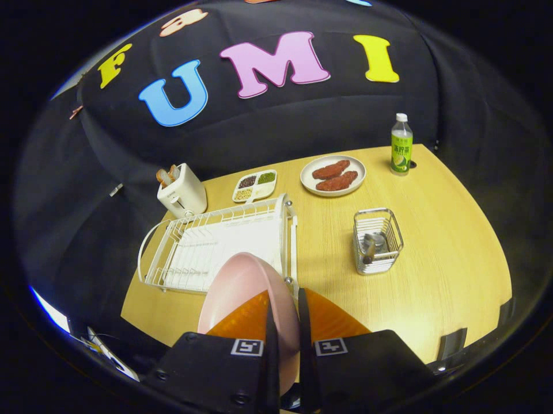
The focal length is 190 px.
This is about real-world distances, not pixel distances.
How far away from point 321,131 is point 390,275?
644mm

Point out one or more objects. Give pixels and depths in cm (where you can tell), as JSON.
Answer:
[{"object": "white wire dish rack", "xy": [193, 253]}, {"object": "pink plate", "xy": [239, 284]}, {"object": "white toaster", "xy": [182, 192], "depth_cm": 55.9}, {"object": "green bottle", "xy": [401, 145], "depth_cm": 40.9}, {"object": "small wire basket", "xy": [377, 240]}]

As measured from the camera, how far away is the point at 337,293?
30.9cm

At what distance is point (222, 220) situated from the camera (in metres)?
0.576

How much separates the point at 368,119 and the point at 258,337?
84.2 centimetres

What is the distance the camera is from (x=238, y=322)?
8.6cm

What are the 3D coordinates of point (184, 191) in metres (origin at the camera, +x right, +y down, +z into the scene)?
(-0.300, -0.061, 0.562)

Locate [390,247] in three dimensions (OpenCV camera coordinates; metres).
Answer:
(0.221, 0.089, 0.311)

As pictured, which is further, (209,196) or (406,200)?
(209,196)

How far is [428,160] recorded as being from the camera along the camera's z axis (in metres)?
0.500

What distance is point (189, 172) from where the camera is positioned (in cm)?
64.3

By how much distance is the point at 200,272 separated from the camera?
0.447 m

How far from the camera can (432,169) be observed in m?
0.463

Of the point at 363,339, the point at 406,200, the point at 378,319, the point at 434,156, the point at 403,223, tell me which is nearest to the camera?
the point at 363,339

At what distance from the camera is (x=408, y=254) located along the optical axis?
312 millimetres

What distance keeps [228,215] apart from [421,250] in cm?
54.3

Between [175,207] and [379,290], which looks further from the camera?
[175,207]

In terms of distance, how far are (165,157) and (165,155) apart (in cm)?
1.5
